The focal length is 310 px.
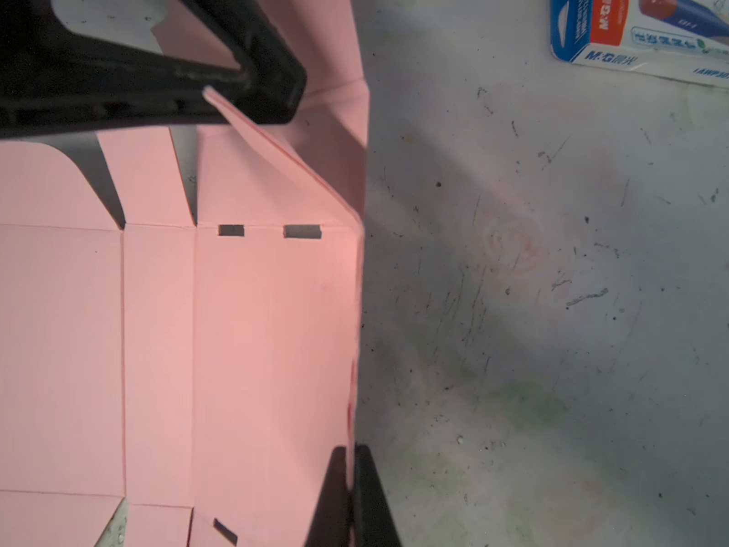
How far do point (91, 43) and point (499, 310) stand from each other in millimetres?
206

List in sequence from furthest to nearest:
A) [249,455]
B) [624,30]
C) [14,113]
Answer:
[624,30] → [249,455] → [14,113]

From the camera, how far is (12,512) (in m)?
0.15

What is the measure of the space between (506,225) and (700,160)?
0.444 feet

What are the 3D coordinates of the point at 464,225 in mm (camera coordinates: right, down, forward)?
(62, -27, 198)

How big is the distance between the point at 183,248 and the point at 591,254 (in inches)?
9.36

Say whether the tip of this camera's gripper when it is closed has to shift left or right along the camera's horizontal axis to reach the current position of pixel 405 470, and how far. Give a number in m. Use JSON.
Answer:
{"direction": "right", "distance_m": 0.030}

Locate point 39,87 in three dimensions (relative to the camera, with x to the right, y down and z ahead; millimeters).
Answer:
(-69, -37, 63)

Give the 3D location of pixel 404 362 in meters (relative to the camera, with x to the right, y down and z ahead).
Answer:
(0.024, 0.050, 0.186)

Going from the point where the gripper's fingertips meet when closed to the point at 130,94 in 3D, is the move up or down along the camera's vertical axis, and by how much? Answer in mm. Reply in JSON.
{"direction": "up", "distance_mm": 93}

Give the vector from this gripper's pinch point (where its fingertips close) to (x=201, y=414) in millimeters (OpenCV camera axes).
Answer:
(-74, 11, 53)

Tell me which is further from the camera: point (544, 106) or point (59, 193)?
point (544, 106)

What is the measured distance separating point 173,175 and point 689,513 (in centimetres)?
34.4

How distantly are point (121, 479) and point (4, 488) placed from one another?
0.07 m

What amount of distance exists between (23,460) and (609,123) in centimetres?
39.1

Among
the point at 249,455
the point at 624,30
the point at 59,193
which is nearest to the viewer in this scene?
the point at 249,455

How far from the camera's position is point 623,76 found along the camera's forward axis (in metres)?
0.22

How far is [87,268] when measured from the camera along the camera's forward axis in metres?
0.15

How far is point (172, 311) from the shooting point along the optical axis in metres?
0.15

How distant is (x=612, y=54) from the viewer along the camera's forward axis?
8.02 inches

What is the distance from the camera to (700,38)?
0.21 meters

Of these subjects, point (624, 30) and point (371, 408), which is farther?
point (624, 30)

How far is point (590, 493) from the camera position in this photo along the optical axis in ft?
0.62

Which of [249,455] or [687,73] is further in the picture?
[687,73]

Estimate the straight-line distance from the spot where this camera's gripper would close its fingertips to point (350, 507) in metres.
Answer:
0.02

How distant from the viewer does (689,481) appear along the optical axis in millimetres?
194

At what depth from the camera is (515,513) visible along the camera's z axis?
0.599ft
